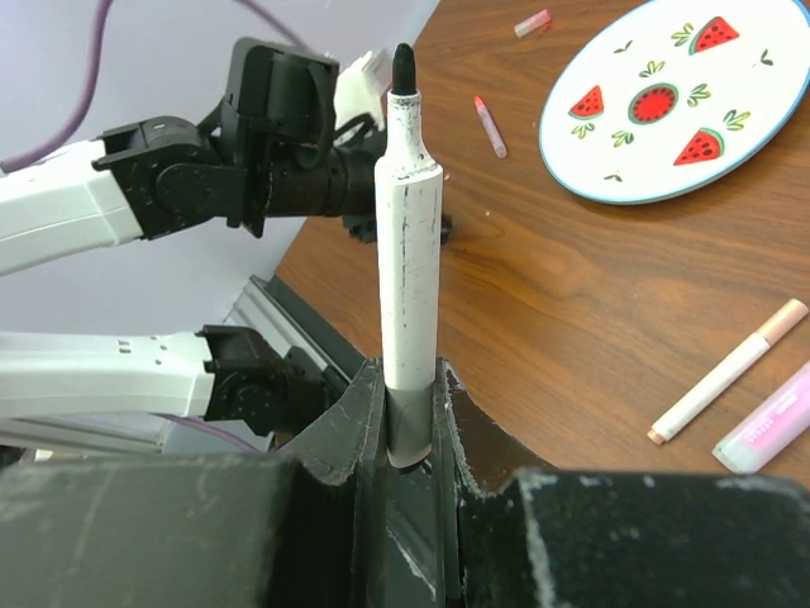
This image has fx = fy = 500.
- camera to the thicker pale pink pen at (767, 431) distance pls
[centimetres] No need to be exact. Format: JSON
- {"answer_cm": 28}
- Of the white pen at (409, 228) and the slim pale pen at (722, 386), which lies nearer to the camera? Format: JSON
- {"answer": "white pen"}
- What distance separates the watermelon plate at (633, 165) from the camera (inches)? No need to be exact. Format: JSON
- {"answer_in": 16}
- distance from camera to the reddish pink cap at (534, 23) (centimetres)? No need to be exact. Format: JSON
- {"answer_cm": 55}
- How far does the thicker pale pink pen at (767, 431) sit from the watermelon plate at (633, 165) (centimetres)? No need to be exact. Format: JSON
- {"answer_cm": 23}
